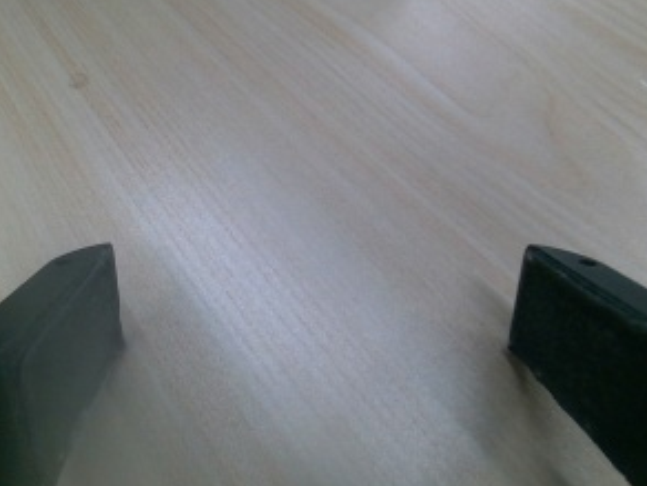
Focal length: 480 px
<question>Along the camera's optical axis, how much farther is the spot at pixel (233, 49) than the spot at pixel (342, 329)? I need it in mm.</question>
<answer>38 millimetres</answer>
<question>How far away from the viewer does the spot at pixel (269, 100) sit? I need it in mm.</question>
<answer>134 millimetres</answer>
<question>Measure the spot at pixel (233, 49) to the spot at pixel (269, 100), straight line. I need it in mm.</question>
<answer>23 millimetres</answer>
